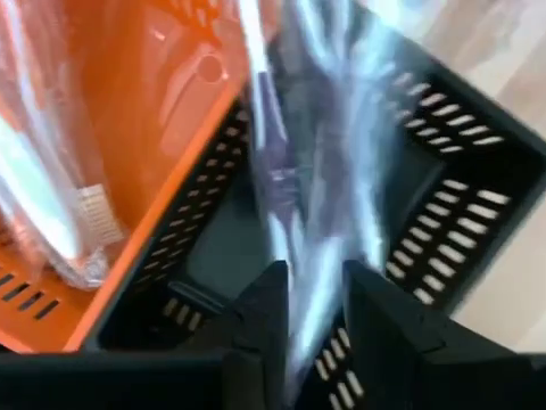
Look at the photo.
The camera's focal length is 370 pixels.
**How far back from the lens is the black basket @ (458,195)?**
0.160 m, roughly.

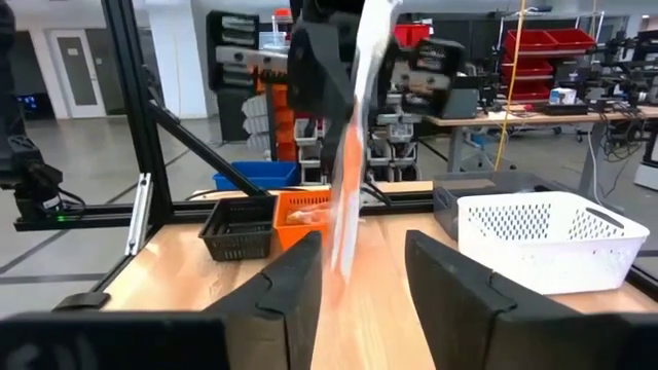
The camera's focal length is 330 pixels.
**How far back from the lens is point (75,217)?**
0.659 m, roughly.

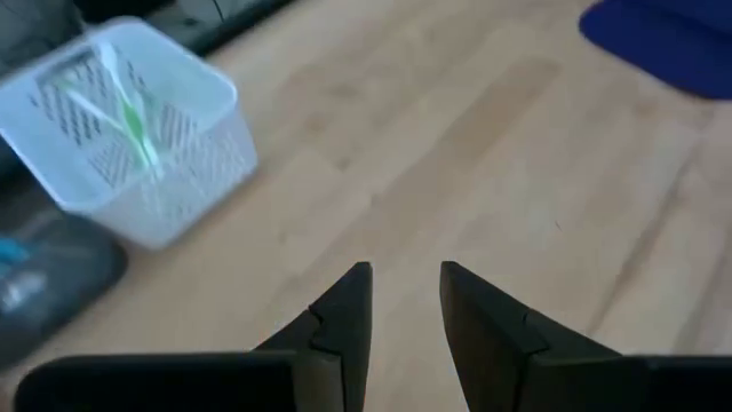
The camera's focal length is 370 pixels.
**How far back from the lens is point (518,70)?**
0.393 m, roughly.

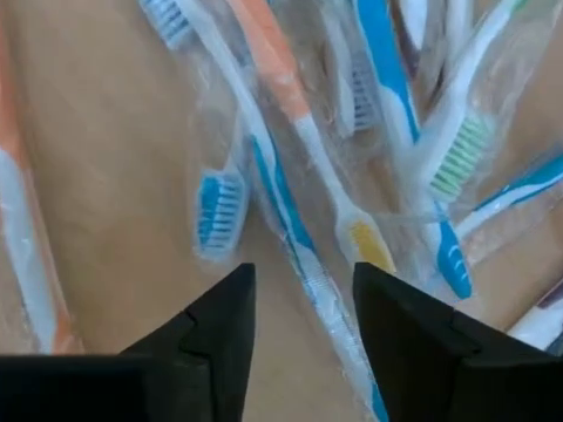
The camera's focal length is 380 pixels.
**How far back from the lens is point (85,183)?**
0.119 m, roughly.

